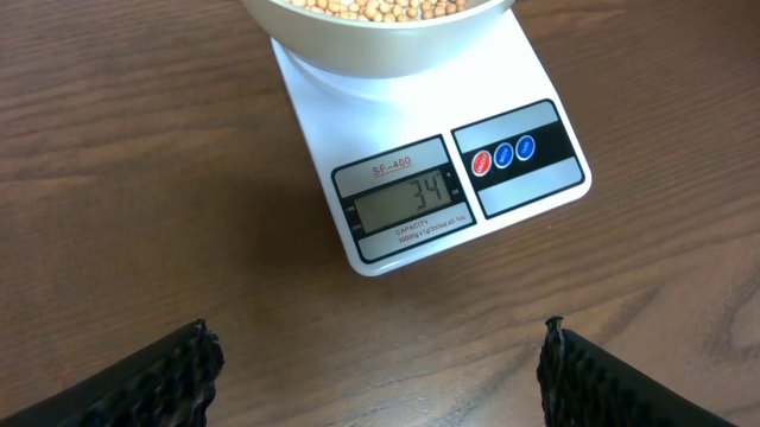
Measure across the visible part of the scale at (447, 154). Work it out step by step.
Actual size ≈ 15.1 cm
Edge pixels: (314, 162), (548, 76)
Size in pixels = √((548 - 314)² + (162 - 76)²) = 249 px
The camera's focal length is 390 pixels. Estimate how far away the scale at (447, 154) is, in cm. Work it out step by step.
Depth = focal length · actual size / size in pixels = 390 · 15.1 / 249 = 23.7 cm
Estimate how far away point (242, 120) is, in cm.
24.0
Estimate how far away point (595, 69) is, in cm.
26.6
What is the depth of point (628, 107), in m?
0.259
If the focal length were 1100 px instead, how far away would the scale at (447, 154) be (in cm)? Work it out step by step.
Depth = focal length · actual size / size in pixels = 1100 · 15.1 / 249 = 66.7 cm
